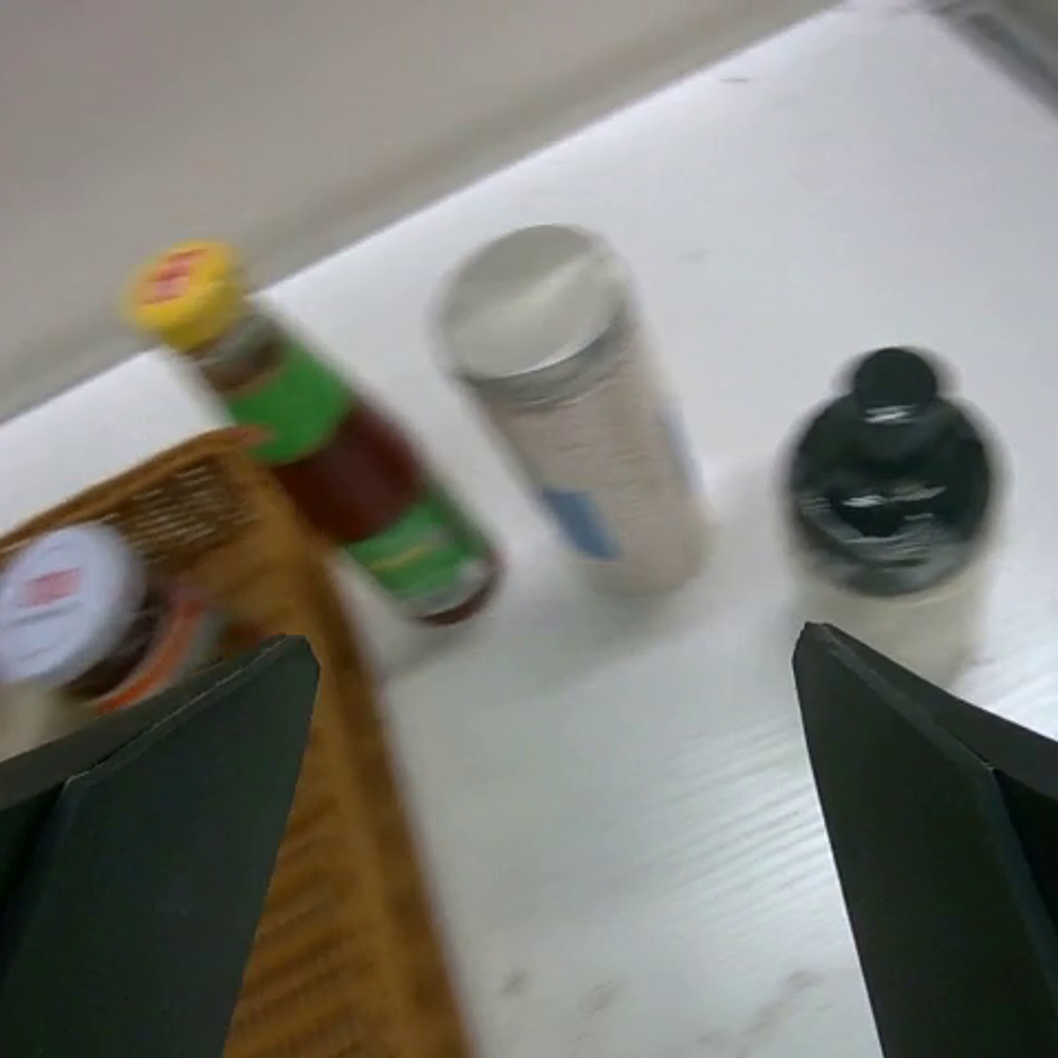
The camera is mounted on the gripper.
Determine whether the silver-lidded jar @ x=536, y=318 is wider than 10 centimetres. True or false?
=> false
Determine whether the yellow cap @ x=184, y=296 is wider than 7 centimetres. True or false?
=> false
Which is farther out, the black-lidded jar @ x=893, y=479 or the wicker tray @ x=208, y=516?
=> the wicker tray
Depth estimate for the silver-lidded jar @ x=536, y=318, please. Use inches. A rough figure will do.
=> 10 inches
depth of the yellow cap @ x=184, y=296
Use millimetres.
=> 233 millimetres
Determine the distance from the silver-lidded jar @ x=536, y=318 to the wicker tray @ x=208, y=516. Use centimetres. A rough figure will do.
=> 25 centimetres
